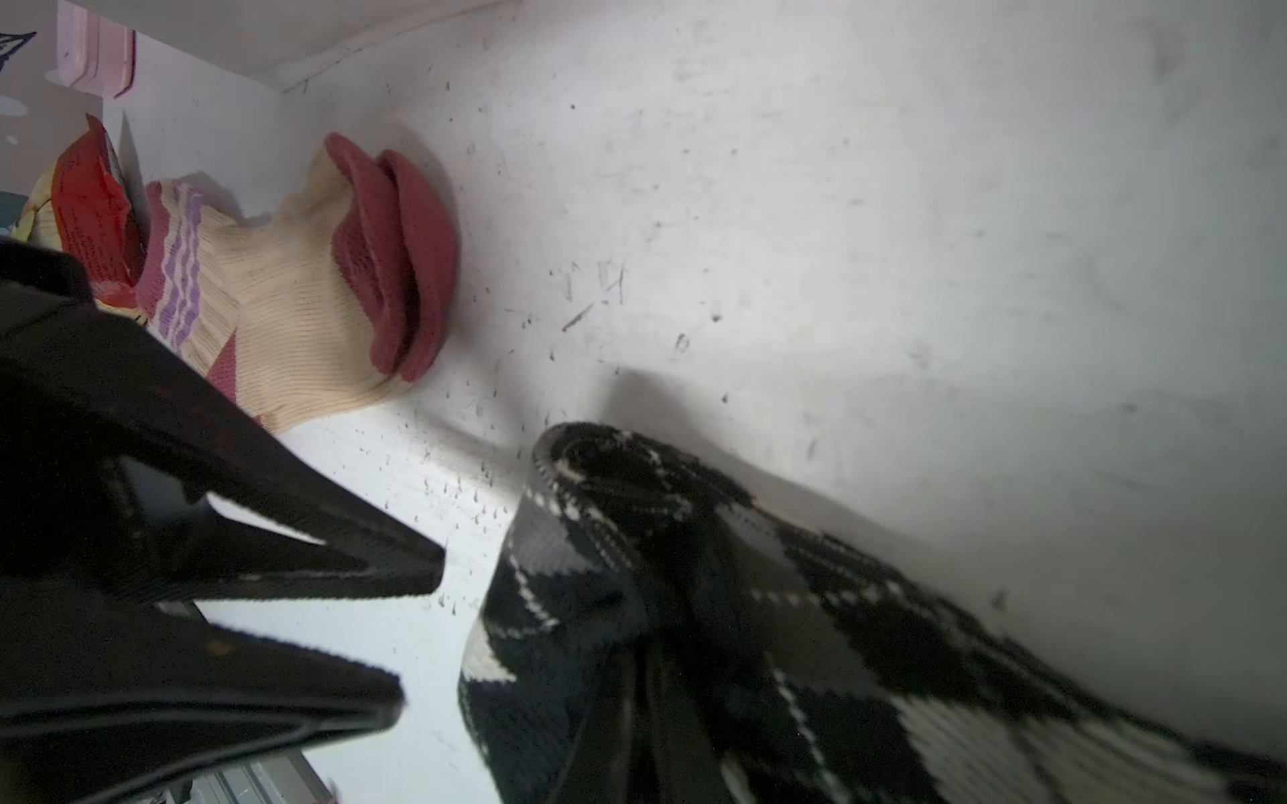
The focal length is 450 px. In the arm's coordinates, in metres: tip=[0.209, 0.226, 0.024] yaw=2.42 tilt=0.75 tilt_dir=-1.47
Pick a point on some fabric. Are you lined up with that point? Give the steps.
Fabric: at (301, 308)
Spot straight below the gripper: (667, 627)
Gap right in the picture ≈ -0.162 m
Gap up in the picture ≈ 0.085 m
Picture right, in the arm's axes = (cos(yaw), sin(yaw)) = (cos(2.42), sin(2.42)) = (-0.751, 0.661)
Picture up, in the arm's axes = (-sin(yaw), cos(yaw)) = (-0.661, -0.751)
Move = gap right × picture right + gap up × picture up = -0.162 × (-0.751, 0.661) + 0.085 × (-0.661, -0.751) = (0.065, -0.171) m
New position = tip + move = (0.209, 0.226) + (0.065, -0.171) = (0.274, 0.055) m
Length of the move = √(0.065² + (-0.171)²) = 0.183 m
Lined up (within 0.02 m)? 0.183 ≥ 0.02, so no
